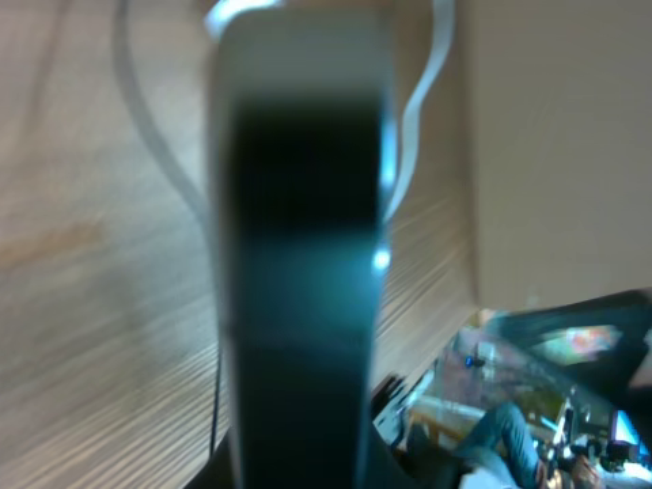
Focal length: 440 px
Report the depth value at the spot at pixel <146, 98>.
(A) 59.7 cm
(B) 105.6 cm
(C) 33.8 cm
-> (C)
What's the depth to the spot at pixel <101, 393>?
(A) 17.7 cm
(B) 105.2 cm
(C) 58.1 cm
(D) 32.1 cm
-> (D)
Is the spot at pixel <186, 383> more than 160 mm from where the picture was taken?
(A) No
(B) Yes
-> (B)
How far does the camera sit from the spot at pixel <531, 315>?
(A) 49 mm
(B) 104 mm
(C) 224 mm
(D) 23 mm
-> (C)
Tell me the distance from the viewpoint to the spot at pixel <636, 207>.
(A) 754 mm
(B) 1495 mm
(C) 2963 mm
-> (A)
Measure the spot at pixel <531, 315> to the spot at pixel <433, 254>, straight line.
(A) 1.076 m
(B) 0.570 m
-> (B)
